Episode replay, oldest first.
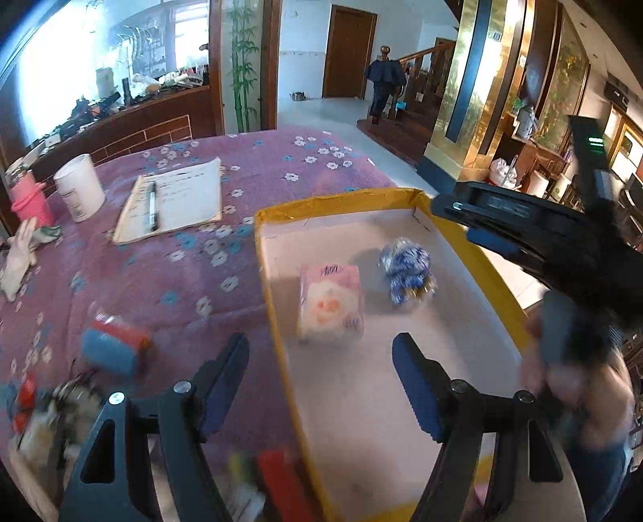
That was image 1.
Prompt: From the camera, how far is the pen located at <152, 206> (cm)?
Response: 31.3 cm

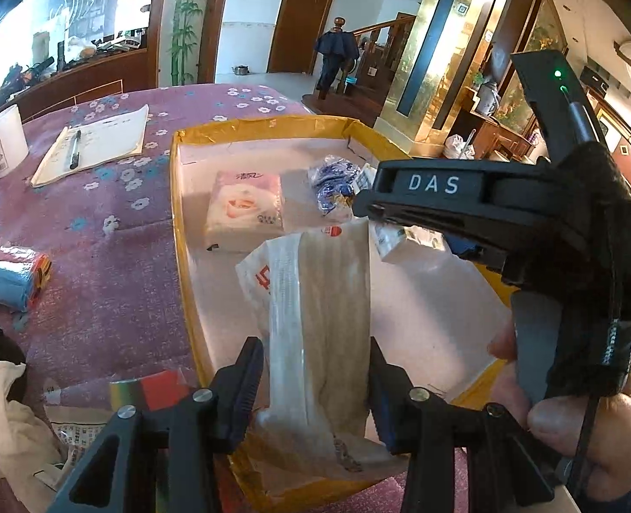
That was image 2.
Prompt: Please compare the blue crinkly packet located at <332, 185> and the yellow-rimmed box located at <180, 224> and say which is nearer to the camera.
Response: the yellow-rimmed box

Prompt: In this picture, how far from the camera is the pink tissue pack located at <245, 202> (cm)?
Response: 18.8 cm

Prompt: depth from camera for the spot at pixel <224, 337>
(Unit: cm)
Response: 14.5 cm

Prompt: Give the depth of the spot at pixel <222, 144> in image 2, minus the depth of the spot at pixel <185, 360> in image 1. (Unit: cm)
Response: 7.6 cm

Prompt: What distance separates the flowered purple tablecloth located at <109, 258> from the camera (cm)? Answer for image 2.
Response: 16.0 cm

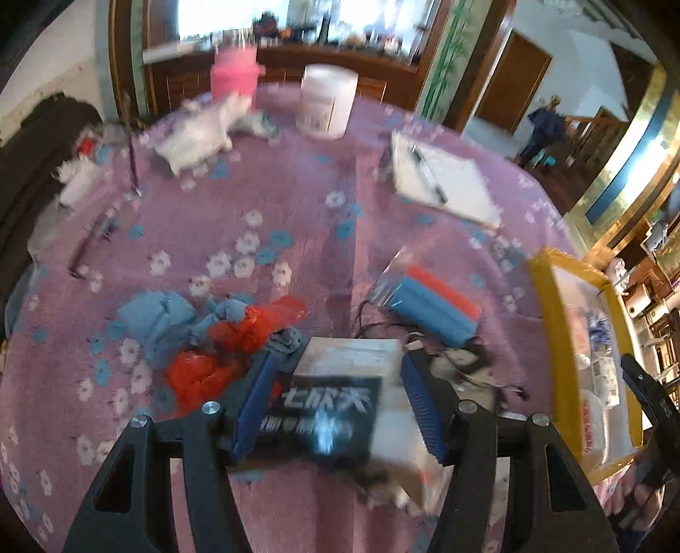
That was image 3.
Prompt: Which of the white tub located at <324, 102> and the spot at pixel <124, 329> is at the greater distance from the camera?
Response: the white tub located at <324, 102>

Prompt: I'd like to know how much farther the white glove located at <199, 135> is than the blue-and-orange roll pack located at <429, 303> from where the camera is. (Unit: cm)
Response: 5.3 cm

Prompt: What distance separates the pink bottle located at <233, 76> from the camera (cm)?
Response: 27.3 cm

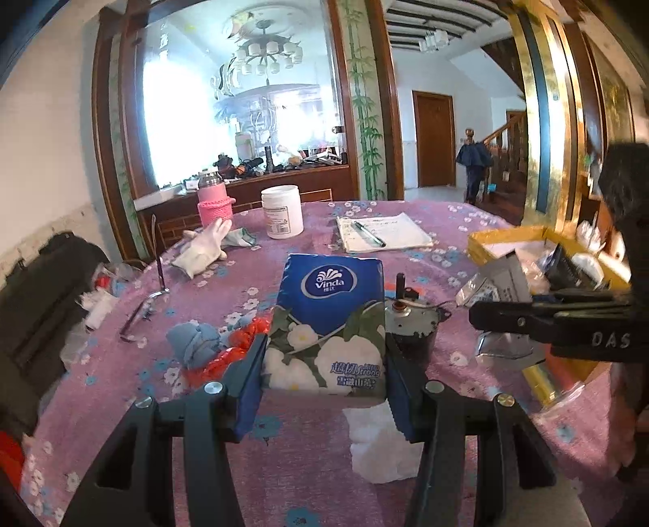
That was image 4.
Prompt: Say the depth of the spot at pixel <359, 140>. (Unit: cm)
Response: 123.2 cm

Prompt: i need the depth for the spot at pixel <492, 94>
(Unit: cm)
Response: 338.9 cm

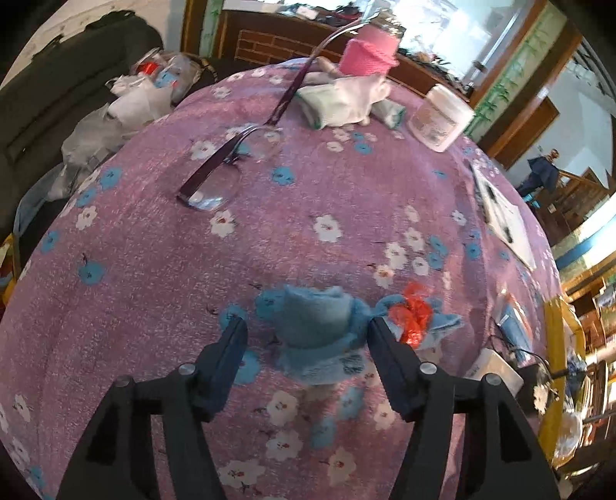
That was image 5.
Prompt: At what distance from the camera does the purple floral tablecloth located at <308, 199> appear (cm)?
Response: 19.0 cm

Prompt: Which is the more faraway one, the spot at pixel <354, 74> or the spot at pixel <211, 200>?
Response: the spot at pixel <354, 74>

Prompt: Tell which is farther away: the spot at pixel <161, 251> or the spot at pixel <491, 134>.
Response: the spot at pixel <491, 134>

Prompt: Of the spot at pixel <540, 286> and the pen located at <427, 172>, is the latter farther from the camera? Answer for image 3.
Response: yes

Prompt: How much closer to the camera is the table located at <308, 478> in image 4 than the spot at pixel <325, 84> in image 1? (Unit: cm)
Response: 348.0 cm

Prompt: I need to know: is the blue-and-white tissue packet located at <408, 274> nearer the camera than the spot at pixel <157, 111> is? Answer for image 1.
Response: yes

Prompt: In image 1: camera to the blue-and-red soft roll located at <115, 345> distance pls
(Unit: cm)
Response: 16.4 cm

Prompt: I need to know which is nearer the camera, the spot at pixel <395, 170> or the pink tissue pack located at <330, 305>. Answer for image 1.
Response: the pink tissue pack located at <330, 305>

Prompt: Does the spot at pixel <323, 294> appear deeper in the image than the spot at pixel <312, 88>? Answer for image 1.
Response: no

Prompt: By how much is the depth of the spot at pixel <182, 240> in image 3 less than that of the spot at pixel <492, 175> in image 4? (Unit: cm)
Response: 256.3 cm

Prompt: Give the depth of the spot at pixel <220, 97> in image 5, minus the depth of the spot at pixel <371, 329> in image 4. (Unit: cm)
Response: 11.1 cm

